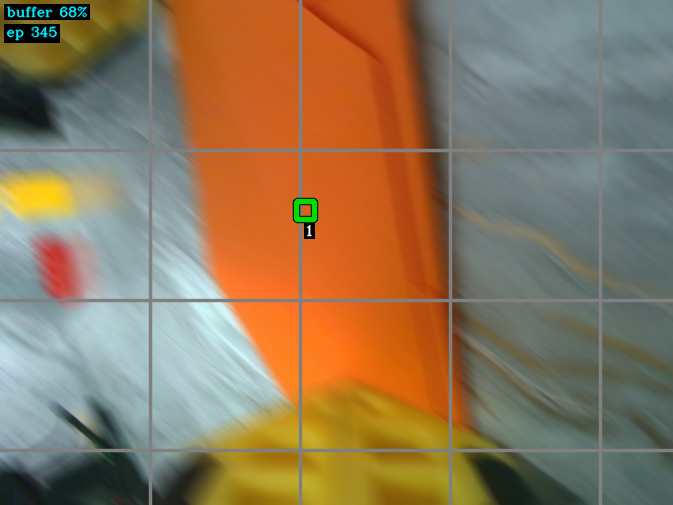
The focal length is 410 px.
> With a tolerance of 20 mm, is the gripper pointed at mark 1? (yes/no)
No.
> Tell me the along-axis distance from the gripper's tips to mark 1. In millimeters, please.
About 18 mm.
